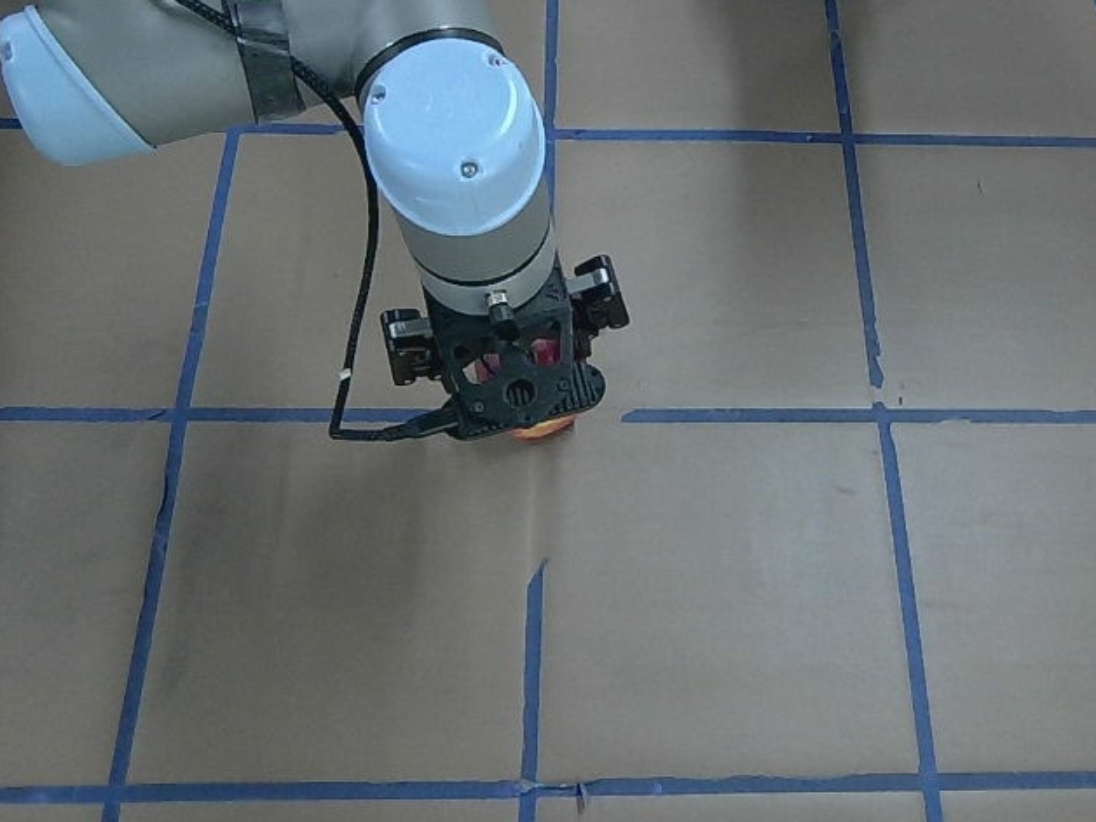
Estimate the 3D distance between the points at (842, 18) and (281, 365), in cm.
54.0
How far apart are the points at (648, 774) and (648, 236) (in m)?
0.378
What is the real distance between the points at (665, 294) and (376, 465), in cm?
24.1
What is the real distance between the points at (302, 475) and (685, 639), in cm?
27.9
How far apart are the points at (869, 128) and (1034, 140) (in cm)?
13.5
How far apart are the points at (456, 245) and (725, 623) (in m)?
0.366
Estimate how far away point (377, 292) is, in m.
0.900
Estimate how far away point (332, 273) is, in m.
0.903
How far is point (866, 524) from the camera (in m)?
0.826
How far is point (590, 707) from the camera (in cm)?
75.8
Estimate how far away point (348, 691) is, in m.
0.758
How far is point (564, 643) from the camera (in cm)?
77.5
